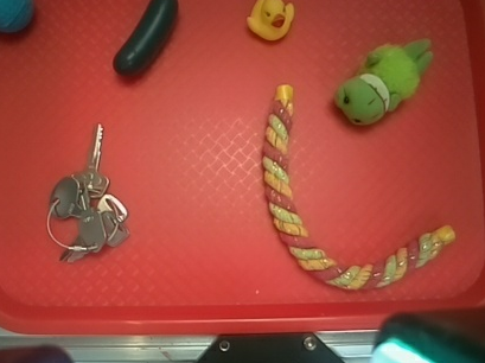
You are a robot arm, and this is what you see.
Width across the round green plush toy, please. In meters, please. 0.04
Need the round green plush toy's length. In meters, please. 0.08
